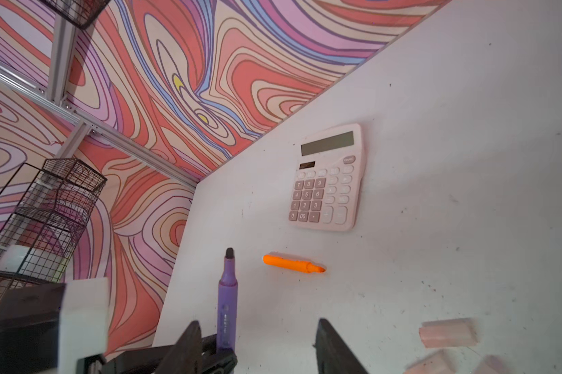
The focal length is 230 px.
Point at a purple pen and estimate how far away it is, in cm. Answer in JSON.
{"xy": [228, 299], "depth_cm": 17.0}
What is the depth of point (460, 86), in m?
0.28
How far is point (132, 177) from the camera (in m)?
0.75
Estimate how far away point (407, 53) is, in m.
0.36
